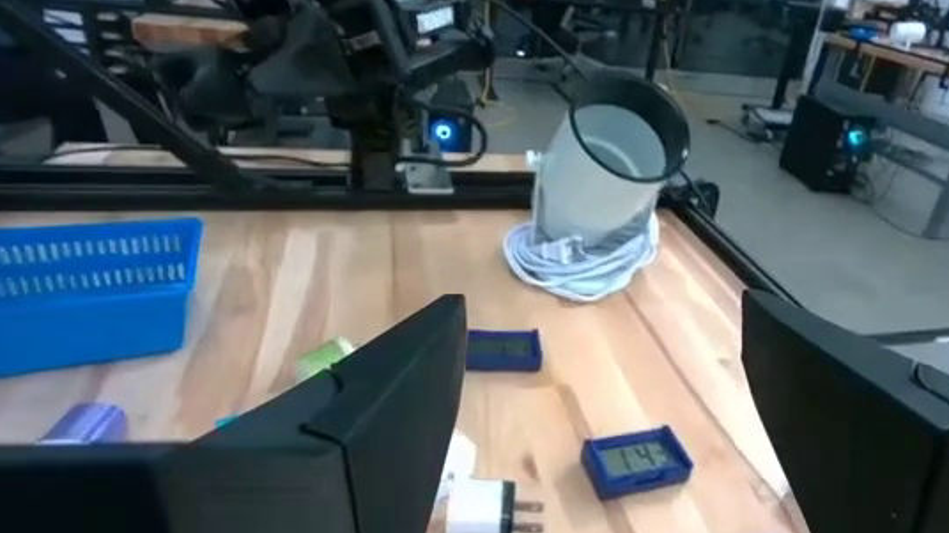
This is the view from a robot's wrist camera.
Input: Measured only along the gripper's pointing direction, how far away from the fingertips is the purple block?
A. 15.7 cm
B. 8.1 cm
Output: A.
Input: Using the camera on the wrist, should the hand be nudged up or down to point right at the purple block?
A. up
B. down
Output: B.
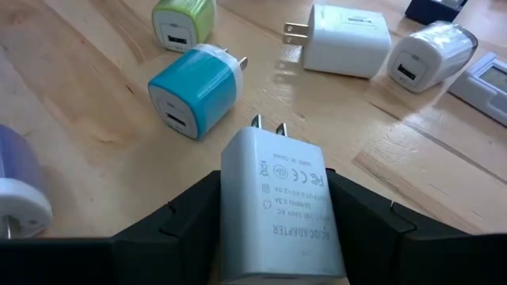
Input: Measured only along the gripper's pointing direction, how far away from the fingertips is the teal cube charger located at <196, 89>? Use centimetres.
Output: 1.2 cm
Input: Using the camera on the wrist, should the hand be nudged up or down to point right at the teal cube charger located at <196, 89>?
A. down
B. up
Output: B.
